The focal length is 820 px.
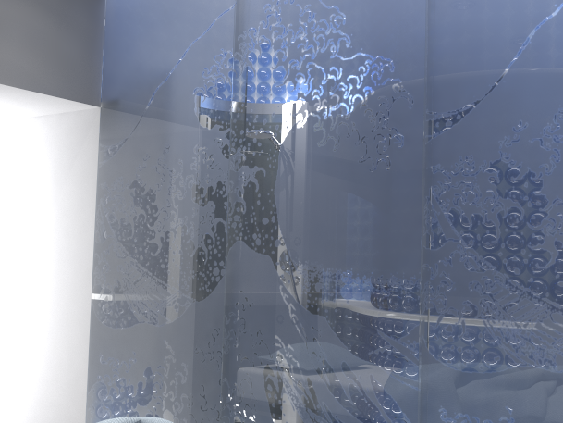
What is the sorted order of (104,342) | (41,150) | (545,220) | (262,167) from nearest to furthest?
1. (545,220)
2. (262,167)
3. (104,342)
4. (41,150)

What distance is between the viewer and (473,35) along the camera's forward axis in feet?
11.1

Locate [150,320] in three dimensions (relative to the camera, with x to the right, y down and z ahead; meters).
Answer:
(-0.71, 0.59, 4.40)

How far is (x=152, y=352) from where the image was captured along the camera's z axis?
4.37m

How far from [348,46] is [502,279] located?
4.12 feet

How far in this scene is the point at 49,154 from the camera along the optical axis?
5.05m

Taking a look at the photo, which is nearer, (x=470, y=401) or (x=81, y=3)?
(x=470, y=401)

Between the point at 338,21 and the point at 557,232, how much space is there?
138cm

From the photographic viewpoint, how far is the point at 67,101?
4.63m

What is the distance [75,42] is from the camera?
463 centimetres

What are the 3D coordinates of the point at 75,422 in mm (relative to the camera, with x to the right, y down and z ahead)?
(-1205, 1234, 4726)

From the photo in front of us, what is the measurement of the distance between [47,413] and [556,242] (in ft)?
10.5

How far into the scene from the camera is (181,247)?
4.30 m

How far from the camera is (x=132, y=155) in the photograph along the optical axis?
4.57 metres

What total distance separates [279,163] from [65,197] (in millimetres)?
1651

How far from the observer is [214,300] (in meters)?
4.14

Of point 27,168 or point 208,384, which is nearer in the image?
point 208,384

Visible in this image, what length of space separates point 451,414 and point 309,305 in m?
0.80

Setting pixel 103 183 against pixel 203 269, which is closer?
pixel 203 269

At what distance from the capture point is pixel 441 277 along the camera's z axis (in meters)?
3.39

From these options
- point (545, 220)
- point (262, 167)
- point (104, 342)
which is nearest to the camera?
point (545, 220)

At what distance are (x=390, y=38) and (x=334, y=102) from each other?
14.9 inches

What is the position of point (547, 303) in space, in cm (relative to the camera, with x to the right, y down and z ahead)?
(98, 34, 314)
